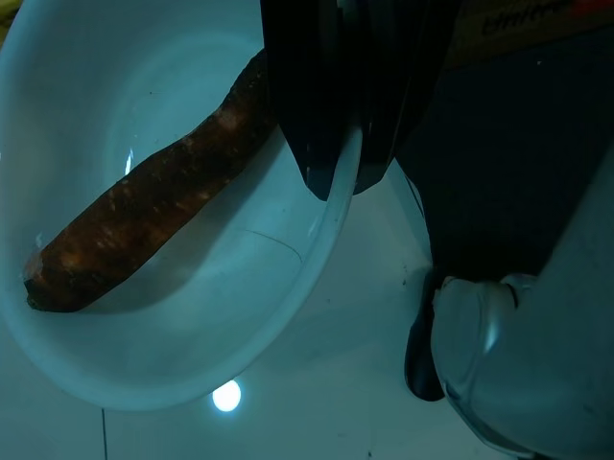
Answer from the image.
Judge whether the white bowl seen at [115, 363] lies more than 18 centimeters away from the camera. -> Nope
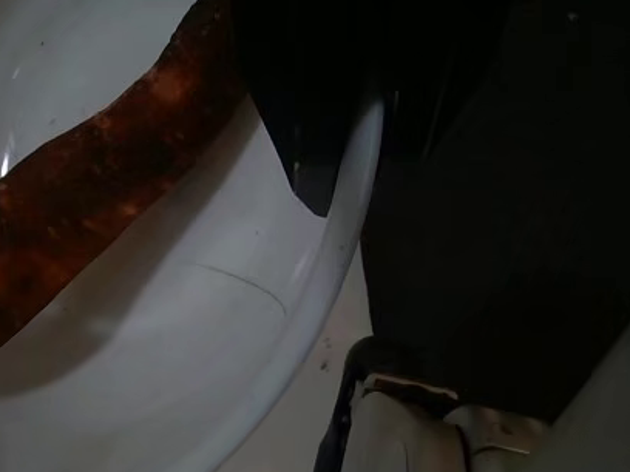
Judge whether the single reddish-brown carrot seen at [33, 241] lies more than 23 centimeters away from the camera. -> Nope
